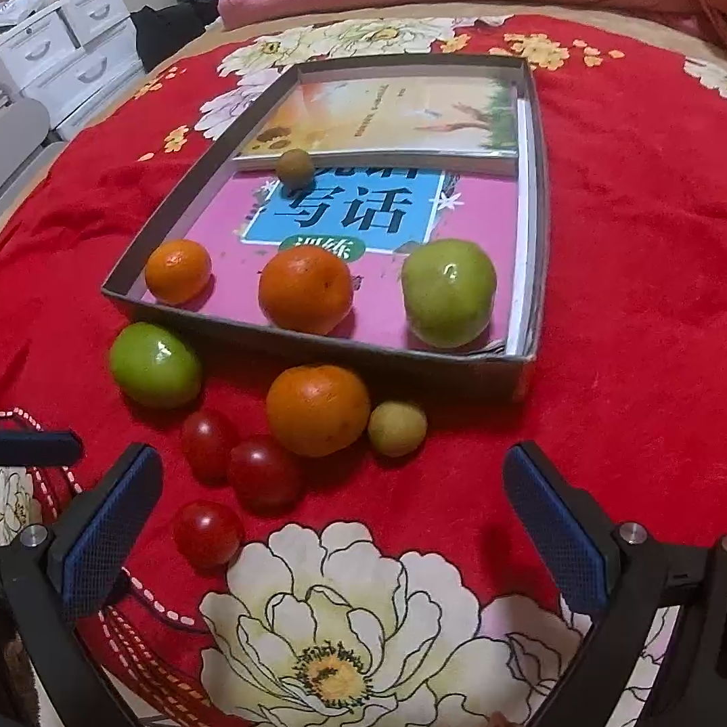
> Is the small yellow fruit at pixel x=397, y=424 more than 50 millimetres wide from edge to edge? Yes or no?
no
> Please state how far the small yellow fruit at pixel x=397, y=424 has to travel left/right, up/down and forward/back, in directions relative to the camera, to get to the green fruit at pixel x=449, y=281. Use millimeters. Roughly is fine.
19 millimetres right, then 54 millimetres up, then 4 millimetres back
